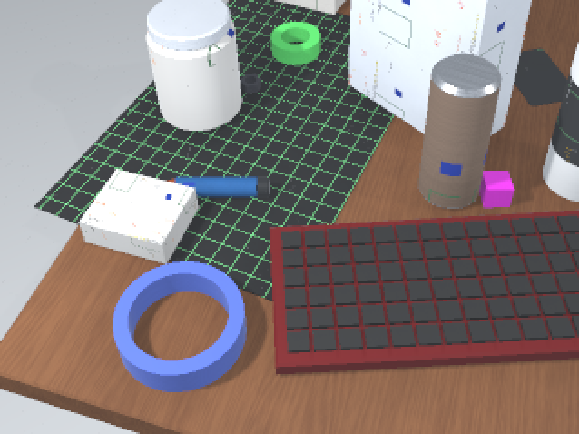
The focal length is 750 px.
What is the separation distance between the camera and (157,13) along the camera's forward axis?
0.675 meters

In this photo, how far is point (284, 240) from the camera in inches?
24.38

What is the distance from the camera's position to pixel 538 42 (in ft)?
2.667

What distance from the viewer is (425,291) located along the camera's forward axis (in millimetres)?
583

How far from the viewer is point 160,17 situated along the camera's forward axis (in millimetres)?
670

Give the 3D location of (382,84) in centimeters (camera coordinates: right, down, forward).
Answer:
(9.1, -13.1, 72.9)

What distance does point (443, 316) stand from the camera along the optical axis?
0.568m

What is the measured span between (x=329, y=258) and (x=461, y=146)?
0.139 meters

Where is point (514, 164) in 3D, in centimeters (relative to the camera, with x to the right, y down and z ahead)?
(20.7, -4.9, 69.3)

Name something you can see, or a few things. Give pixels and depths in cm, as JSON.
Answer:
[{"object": "block", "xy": [496, 189], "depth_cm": 64.3}, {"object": "box", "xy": [140, 215], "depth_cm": 62.9}, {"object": "keyboard", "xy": [471, 293], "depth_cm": 58.0}]

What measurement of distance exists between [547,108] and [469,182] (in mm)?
171

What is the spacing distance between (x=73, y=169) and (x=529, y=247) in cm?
41.4

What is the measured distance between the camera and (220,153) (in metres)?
0.713

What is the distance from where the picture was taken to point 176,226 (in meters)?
0.629
